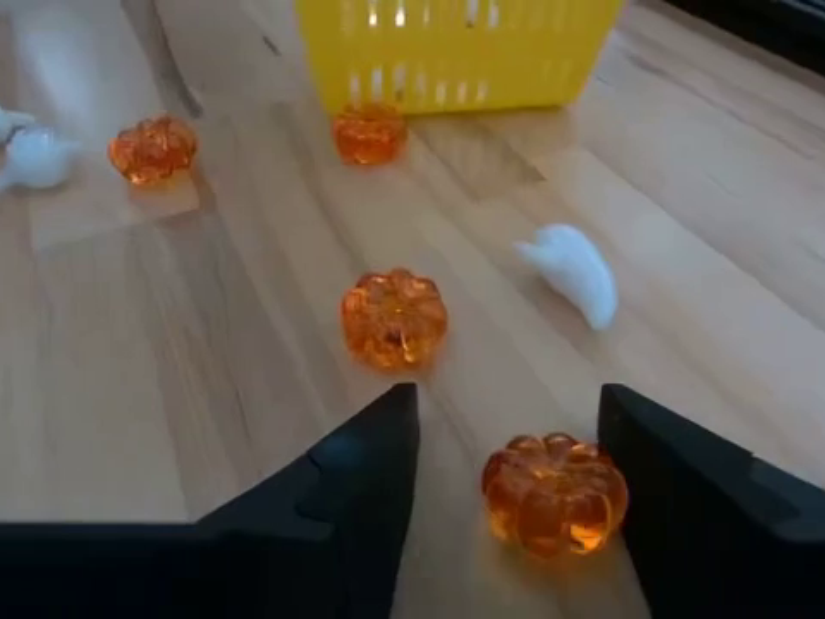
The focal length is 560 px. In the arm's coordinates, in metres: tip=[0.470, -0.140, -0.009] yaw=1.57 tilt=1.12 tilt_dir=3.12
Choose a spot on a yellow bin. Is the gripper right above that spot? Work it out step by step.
Yellow bin: at (456, 42)
Where the gripper would land: (506, 412)
Gap right in the image: about -0.011 m
Gap up in the image: about 0.123 m
Image right, in the arm's axes = (cos(yaw), sin(yaw)) = (cos(1.57), sin(1.57)) = (0.001, 1.000)
Image up, in the arm's axes = (-sin(yaw), cos(yaw)) = (-1.000, 0.001)
Move = gap right * image right + gap up * image up = -0.011 * (0.001, 1.000) + 0.123 * (-1.000, 0.001) = (-0.123, -0.011) m
New position = tip + move = (0.470, -0.140) + (-0.123, -0.011) = (0.347, -0.151) m
Length of the move = sqrt((-0.123)^2 + (-0.011)^2) = 0.123 m
Lined up (within 0.02 m)? 0.123 >= 0.02, so no
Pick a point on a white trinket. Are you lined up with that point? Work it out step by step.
White trinket: at (573, 272)
Where the gripper would land: (506, 412)
Gap right in the image: about 0.017 m
Gap up in the image: about 0.034 m
Image right, in the arm's axes = (cos(yaw), sin(yaw)) = (cos(1.57), sin(1.57)) = (0.001, 1.000)
Image up, in the arm's axes = (-sin(yaw), cos(yaw)) = (-1.000, 0.001)
Move = gap right * image right + gap up * image up = 0.017 * (0.001, 1.000) + 0.034 * (-1.000, 0.001) = (-0.034, 0.017) m
New position = tip + move = (0.470, -0.140) + (-0.034, 0.017) = (0.436, -0.123) m
Length of the move = sqrt((-0.034)^2 + 0.017^2) = 0.038 m
Lined up (within 0.02 m)? 0.038 >= 0.02, so no
